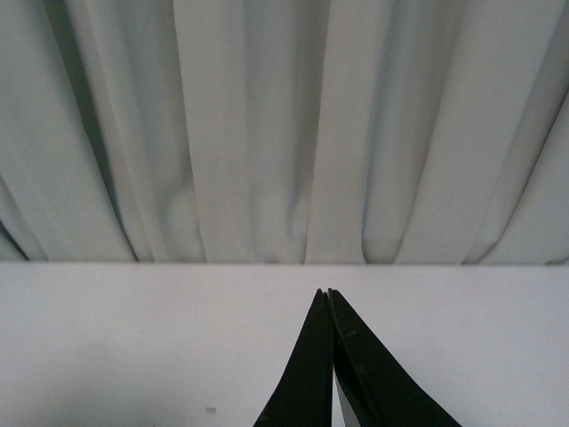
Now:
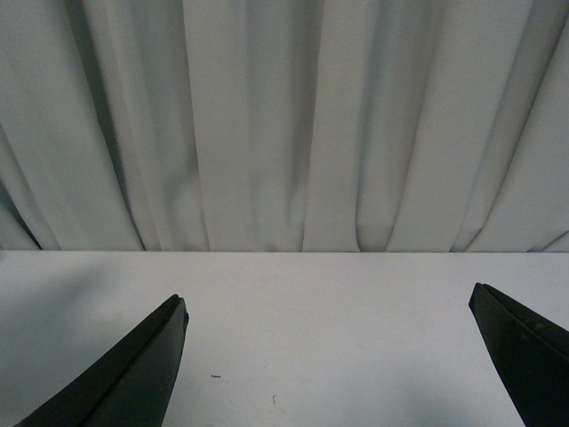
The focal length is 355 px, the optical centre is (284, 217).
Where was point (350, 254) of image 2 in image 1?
[356, 267]
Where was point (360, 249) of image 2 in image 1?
[366, 262]
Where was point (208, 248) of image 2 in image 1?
[204, 260]
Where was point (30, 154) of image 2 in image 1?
[10, 161]
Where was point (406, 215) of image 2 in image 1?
[417, 227]
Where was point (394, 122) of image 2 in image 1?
[406, 128]
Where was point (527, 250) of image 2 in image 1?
[545, 263]
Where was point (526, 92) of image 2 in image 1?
[553, 96]
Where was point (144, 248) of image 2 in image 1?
[137, 259]
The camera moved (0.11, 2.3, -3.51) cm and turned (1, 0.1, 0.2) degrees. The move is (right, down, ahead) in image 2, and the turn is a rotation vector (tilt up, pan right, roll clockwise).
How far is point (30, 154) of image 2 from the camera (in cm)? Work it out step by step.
Same point in image 1: (10, 161)
Lens distortion: small
With the camera's turn undone = (10, 161) rotated by (-1, -0.1, -0.2) degrees = (10, 168)
Parallax in x = 10 - 30 = -20 px
Pixels from centre = 10 - 284 = -274 px
Depth = (focal length * move right - pixels from centre * move ahead) / parallax = (355 * 0.11 - (-274) * (-3.51)) / (-20) = (39.05 - 961.74) / (-20) = -922.69 / (-20) = 46.1 cm
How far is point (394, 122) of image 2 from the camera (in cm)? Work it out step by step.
Same point in image 1: (406, 128)
Lens distortion: small
With the camera's turn undone = (406, 128) rotated by (-1, -0.1, -0.2) degrees = (404, 134)
Parallax in y = 134 - 122 = 12 px
Pixels from centre = 134 - 217 = -83 px
Depth = (focal length * move down - pixels from centre * move ahead) / parallax = (355 * 2.3 - (-83) * (-3.51)) / 12 = (816.5 - 291.33) / 12 = 525.17 / 12 = 43.8 cm
